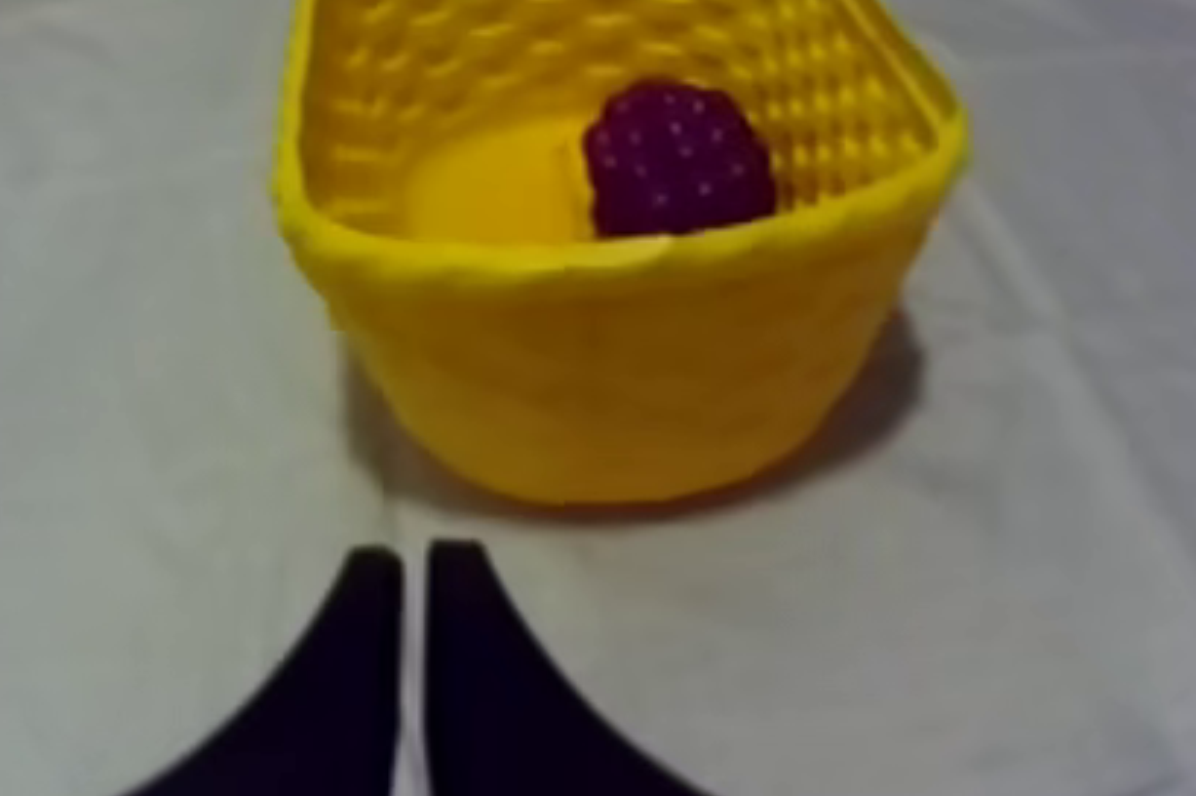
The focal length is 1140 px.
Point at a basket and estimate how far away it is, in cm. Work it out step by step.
Location: (612, 370)
Opposite edges: (276, 190), (945, 190)
Size in the image = 945 - 276 = 669 px
Actual size ≈ 15.8 cm
Distance = focal length × actual size / size in the image = 1140 × 15.8 / 669 = 26.9 cm
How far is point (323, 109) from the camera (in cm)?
34.2
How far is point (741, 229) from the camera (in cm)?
23.9
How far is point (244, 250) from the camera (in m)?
0.433
